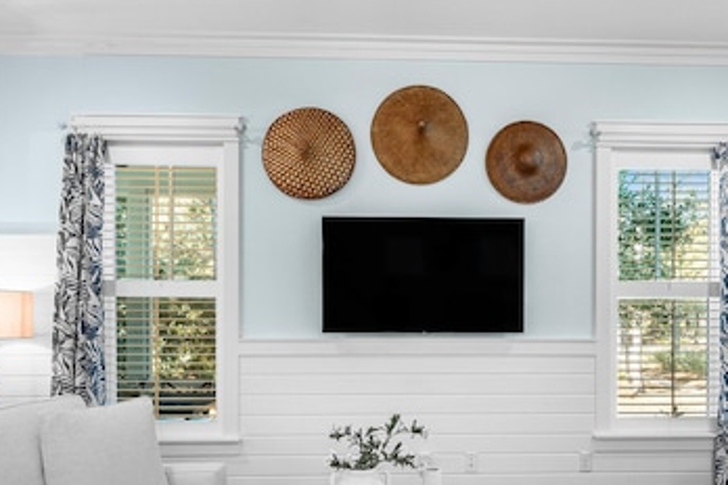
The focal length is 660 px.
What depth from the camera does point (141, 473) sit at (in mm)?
2557

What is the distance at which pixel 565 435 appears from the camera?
11.4 ft

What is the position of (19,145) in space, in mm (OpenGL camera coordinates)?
(-1859, 507, -3850)

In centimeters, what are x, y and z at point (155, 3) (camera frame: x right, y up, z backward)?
(-100, 115, -347)

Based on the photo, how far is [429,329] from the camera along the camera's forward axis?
11.5ft

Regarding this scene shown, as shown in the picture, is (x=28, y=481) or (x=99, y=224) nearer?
(x=28, y=481)

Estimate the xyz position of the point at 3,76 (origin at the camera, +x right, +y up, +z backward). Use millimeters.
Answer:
(-1937, 876, -3881)

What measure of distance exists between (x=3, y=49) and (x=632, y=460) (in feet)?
13.5

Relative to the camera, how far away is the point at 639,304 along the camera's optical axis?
360 centimetres

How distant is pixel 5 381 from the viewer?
3.68m

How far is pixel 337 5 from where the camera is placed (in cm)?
339

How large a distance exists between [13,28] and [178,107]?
909 mm

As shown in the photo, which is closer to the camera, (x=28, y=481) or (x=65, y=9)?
(x=28, y=481)

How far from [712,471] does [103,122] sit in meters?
3.86

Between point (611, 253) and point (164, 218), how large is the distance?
2505 mm

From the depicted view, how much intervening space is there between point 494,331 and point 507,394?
1.19ft

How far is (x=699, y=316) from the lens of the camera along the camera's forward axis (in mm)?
3579

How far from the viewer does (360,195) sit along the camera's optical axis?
3.68m

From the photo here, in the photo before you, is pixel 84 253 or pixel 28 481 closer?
pixel 28 481

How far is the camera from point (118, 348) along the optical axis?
374 centimetres

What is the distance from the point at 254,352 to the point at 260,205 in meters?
0.80
